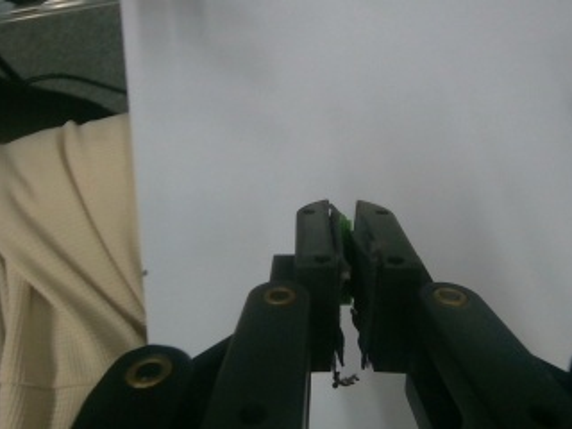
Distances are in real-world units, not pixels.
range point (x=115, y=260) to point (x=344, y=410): 174 mm.
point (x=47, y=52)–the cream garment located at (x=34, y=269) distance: 1090 mm.
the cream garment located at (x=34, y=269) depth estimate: 240 mm.
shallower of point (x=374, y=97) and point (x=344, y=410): Point (x=344, y=410).
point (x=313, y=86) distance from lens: 203 mm.
